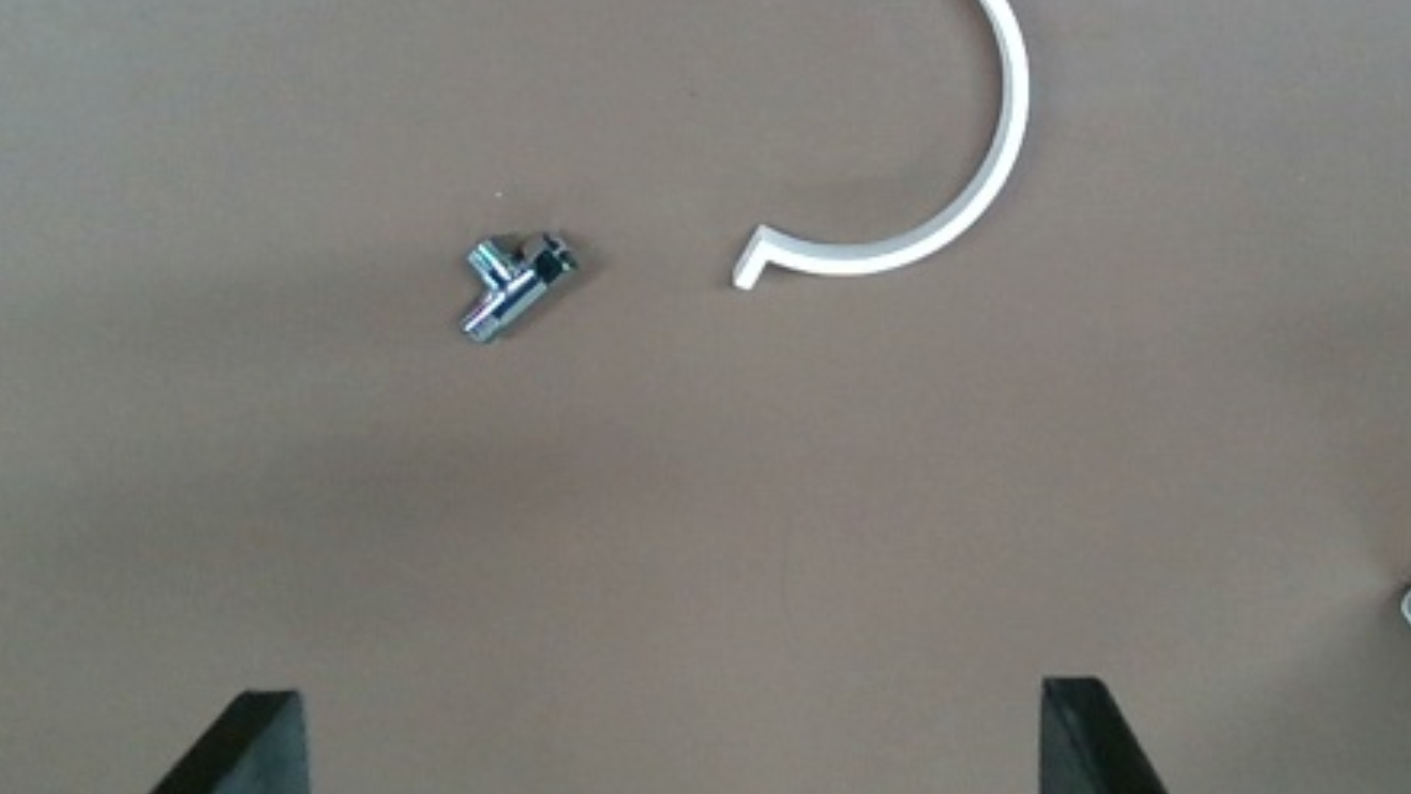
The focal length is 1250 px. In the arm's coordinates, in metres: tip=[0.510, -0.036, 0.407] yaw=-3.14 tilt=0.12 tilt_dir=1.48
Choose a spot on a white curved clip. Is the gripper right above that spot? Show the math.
White curved clip: at (772, 245)
Where the gripper would land: (745, 192)
Offset right in the picture ≈ 0.012 m
Offset up in the picture ≈ -0.021 m
Picture right, in the arm's axes = (cos(yaw), sin(yaw)) = (cos(-3.14), sin(-3.14)) = (-1.000, -0.002)
Picture up, in the arm's axes = (-sin(yaw), cos(yaw)) = (0.002, -1.000)
Move = offset right * picture right + offset up * picture up = 0.012 * (-1.000, -0.002) + (-0.021) * (0.002, -1.000) = (-0.012, 0.021) m
Target = tip + move = (0.510, -0.036) + (-0.012, 0.021) = (0.498, -0.015) m
Distance to move = sqrt((-0.012)^2 + 0.021^2) = 0.024 m
Lined up (within 0.02 m)? 0.024 >= 0.02, so no
